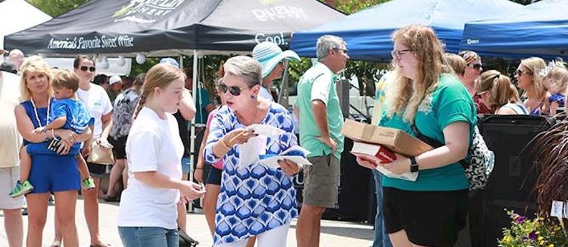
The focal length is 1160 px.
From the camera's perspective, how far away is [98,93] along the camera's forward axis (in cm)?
1268

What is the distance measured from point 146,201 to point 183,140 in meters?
8.52

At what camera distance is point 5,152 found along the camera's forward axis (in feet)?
29.2

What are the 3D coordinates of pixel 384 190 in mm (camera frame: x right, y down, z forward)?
(541, 363, 6244)

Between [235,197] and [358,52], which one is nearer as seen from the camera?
[235,197]

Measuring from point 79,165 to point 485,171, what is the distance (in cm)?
468

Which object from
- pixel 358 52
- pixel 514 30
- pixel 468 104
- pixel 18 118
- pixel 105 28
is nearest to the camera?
pixel 468 104

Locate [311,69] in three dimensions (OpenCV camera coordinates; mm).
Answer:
(211, -414, 8930)

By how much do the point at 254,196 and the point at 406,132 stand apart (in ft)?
3.07

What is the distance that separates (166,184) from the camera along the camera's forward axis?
6052 mm

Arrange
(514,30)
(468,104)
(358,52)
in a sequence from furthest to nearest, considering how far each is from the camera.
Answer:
(358,52)
(514,30)
(468,104)

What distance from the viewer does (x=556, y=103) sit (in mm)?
8988

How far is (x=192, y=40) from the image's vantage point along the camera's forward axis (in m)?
14.1

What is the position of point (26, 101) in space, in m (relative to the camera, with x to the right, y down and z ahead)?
(-1.94, -0.16, 8.64)

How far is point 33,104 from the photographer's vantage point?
864 centimetres

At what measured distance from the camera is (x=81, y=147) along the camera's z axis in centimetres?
898

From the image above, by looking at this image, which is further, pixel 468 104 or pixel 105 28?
pixel 105 28

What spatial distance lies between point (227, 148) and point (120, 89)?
1190 centimetres

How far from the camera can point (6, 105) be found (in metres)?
8.95

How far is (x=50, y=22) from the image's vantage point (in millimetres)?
17273

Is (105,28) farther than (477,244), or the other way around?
(105,28)

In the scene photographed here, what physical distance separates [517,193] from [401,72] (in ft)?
2.98

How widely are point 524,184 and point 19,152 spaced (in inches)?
172
